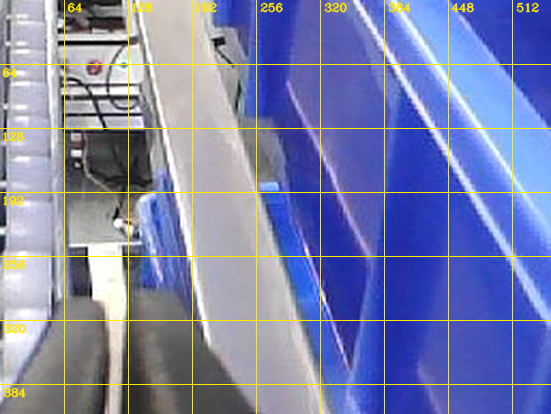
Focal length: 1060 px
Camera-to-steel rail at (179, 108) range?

47.7 centimetres

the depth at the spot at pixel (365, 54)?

36.0 centimetres

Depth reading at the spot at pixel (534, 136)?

23.9 centimetres

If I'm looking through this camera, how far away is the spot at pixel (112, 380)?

10.5 centimetres

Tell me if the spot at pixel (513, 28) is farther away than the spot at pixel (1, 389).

Yes

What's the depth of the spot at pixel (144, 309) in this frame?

11.4 centimetres

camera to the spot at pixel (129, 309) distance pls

11.7 centimetres

